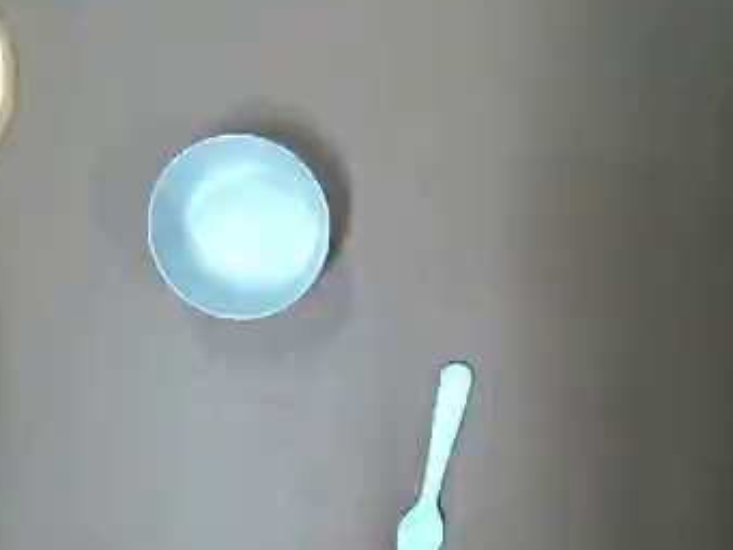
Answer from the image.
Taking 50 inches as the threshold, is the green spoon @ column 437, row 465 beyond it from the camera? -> No.
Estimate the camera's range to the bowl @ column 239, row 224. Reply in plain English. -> Around 23.3 inches.
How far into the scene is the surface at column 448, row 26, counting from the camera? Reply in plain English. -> Around 22.9 inches.
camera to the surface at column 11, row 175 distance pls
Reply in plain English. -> It's 23.9 inches away.
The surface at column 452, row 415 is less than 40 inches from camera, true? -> Yes.
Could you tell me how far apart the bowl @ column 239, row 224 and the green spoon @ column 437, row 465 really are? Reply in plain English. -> It comes to 8.7 inches.
